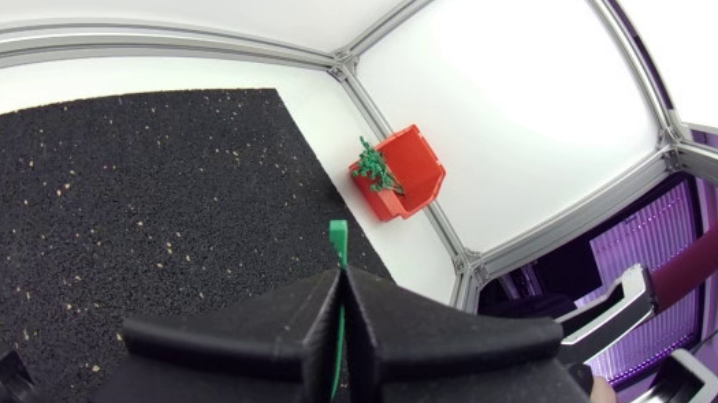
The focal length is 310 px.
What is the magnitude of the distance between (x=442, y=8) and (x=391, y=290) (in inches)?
33.69

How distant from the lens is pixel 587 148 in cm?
66.1

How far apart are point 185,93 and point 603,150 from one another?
946 millimetres

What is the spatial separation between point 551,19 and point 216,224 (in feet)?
2.88

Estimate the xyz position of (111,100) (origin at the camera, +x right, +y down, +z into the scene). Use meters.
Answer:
(-0.274, -0.111, 0.250)

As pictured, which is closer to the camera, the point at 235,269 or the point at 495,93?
the point at 235,269

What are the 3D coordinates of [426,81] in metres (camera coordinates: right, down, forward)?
(0.185, -0.325, 0.786)

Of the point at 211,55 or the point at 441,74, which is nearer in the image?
the point at 211,55

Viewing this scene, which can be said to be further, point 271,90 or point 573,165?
point 573,165

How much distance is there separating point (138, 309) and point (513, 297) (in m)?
1.55

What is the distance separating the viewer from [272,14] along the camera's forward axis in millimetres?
498

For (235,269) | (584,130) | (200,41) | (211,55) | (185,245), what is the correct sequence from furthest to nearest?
(584,130), (211,55), (200,41), (235,269), (185,245)

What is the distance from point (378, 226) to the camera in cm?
61.1

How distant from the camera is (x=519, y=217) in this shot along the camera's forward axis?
793 millimetres

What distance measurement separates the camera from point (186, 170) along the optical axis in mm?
306

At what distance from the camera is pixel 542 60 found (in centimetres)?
64.5

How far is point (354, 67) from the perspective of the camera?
832mm

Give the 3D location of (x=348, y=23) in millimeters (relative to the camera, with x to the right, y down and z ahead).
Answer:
(-23, -448, 692)

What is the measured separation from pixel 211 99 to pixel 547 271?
80.66 inches

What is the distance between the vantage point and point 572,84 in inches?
24.78

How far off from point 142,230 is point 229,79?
321mm

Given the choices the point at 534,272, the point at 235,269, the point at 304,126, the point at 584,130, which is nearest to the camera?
the point at 235,269

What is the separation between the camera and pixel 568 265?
163.7cm
